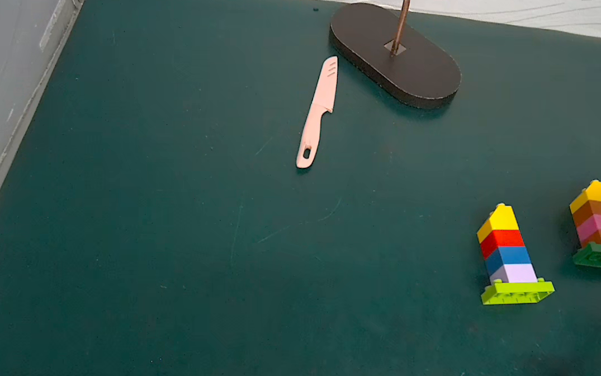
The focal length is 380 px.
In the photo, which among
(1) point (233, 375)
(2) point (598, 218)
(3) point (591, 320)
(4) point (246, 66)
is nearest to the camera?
(1) point (233, 375)

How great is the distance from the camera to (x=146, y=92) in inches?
19.81

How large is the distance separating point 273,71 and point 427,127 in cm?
22.1

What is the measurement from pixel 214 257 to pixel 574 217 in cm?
42.1

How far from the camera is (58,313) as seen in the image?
0.35m

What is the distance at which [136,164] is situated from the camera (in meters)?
0.44

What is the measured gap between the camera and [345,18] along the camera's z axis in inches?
23.12

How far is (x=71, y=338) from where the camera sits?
33.5 cm

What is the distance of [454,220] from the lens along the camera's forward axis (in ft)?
1.36

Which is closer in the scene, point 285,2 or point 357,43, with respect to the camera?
point 357,43

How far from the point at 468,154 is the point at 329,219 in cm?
21.0

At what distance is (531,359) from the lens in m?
0.33

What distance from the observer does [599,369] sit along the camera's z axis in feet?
1.05

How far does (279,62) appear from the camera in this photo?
54.9 cm

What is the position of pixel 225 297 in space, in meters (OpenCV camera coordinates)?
(-0.069, 0.098, 0.357)

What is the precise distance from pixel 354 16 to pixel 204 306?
45.4cm

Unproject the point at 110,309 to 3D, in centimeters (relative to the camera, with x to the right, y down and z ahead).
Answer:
(-16.6, 10.3, 34.9)

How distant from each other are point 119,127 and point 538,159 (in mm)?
521

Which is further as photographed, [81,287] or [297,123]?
[297,123]

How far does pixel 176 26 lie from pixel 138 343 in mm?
417

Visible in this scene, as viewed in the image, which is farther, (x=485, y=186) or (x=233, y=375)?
(x=485, y=186)

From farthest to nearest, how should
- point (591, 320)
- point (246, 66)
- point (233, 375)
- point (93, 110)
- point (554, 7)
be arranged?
point (554, 7)
point (246, 66)
point (93, 110)
point (591, 320)
point (233, 375)

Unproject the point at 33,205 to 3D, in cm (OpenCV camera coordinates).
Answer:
(-26.0, 2.0, 40.8)
